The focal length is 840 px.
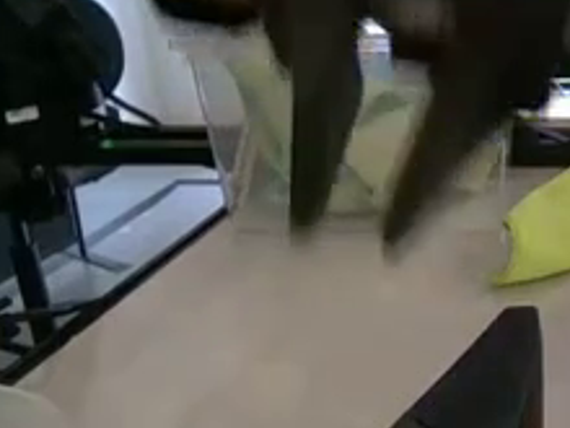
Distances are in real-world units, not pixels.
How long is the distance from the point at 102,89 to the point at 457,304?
0.56m

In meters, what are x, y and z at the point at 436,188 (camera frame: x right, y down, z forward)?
(0.042, -0.007, 0.234)

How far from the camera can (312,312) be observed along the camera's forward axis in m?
0.54

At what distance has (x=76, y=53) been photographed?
92.3 cm

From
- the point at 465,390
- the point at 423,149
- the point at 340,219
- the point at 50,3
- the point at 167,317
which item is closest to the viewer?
the point at 465,390

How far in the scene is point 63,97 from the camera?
0.94 metres

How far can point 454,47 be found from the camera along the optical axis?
23.2 centimetres

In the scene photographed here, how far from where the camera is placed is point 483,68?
0.24 meters

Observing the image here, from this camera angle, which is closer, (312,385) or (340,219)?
(312,385)

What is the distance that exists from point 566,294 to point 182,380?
23.1 centimetres

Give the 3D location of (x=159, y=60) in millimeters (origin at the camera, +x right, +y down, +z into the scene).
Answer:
(-530, -686, 4034)

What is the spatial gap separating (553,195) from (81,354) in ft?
1.04

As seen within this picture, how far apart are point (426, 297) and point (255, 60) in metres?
0.21

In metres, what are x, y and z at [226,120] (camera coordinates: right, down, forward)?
(-0.039, -0.070, 0.658)

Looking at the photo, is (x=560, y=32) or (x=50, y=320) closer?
(x=560, y=32)

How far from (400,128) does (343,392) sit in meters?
0.24

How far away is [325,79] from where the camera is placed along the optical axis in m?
0.23

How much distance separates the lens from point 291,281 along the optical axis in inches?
23.19

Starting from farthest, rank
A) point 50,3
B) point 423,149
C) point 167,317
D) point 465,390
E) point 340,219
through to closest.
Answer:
point 50,3, point 340,219, point 167,317, point 423,149, point 465,390

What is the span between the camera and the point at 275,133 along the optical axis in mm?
654

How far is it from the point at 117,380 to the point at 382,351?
14.4 centimetres

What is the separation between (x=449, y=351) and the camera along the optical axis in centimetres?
46.8

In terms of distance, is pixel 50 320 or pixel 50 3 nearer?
pixel 50 320
